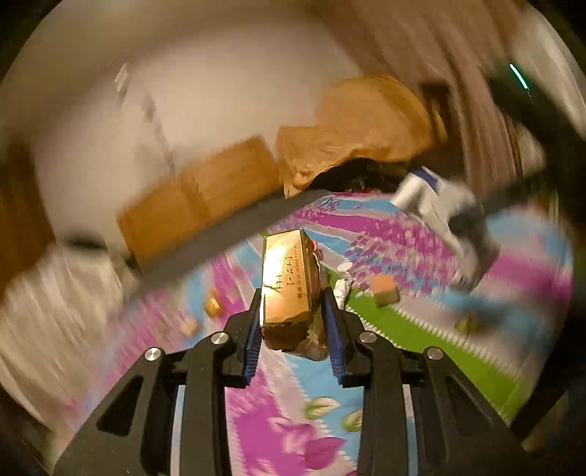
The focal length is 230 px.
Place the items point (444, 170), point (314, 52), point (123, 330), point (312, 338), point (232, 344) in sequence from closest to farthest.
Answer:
1. point (232, 344)
2. point (312, 338)
3. point (123, 330)
4. point (444, 170)
5. point (314, 52)

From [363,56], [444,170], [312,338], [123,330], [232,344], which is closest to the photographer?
[232,344]

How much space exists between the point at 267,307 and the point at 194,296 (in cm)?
72.8

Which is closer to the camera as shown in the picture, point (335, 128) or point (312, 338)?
point (312, 338)

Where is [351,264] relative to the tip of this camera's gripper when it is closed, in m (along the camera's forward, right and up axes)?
(0.360, 0.127, -0.016)

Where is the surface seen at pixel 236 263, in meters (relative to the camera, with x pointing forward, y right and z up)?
(0.836, -0.224, -0.082)

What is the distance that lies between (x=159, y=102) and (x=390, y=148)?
77.75 inches

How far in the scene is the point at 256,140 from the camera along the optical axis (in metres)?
1.823

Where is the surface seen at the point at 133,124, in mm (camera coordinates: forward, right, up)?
(1414, -1441, 1047)

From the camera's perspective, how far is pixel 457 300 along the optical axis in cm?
26.4

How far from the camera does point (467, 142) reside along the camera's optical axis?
40.16 inches

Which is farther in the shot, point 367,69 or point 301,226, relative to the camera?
point 367,69

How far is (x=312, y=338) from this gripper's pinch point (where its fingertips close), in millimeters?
39

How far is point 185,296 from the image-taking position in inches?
29.00

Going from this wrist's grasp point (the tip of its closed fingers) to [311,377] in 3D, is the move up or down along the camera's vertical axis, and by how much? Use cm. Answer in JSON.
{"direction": "down", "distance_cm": 15.7}

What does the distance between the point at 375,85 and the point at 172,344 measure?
6.776 ft

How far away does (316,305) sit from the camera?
9.6 centimetres

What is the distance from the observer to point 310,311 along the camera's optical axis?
0.085 m

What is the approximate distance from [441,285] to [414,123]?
147.6 cm

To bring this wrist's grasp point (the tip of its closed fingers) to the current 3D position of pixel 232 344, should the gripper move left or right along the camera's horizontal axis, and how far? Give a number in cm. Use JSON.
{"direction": "left", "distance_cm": 2.2}

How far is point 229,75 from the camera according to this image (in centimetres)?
160.1

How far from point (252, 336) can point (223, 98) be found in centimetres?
215.0

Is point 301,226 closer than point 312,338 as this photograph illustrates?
No

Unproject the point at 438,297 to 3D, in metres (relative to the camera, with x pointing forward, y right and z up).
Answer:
(0.290, 0.223, -0.087)

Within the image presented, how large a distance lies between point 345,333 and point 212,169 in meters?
1.926

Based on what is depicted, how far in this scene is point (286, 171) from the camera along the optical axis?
63.11 inches

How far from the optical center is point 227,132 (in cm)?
175.1
